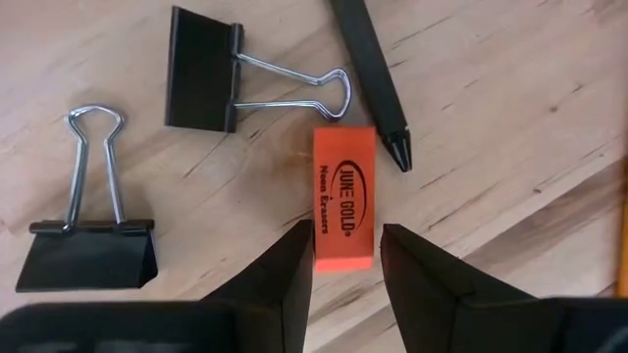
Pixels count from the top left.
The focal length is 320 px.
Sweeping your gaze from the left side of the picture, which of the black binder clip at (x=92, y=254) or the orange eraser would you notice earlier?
the black binder clip
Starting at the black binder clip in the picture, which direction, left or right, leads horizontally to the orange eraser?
right
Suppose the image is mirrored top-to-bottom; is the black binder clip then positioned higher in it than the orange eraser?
yes
